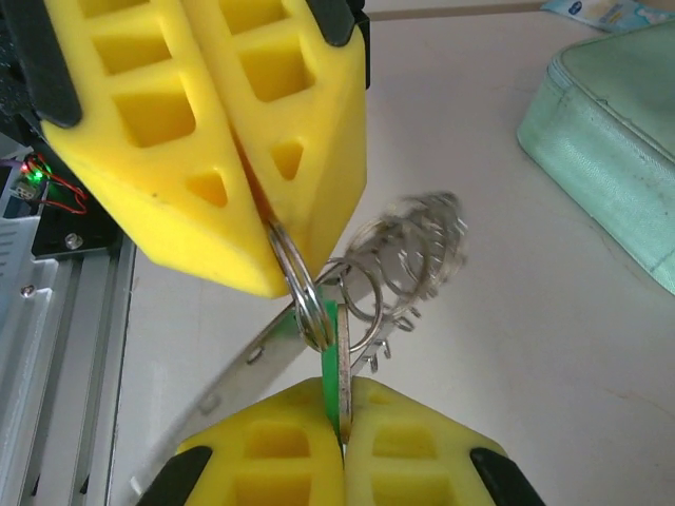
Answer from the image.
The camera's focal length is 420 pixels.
For this image, determine the depth of the point at [339, 125]. Answer in centimetres. Just the number.
6.4
closer one? the point at [145, 31] / the point at [211, 314]
point at [145, 31]
What's the distance from my viewpoint to the point at [213, 373] (centimetres)? Just the number.
29.3
Tell me the distance between the camera and the point at [603, 90]. Answer in centimetres. Just the number.
35.3
distance camera the point at [338, 34]
Answer in centimetres. Just the number.
6.6
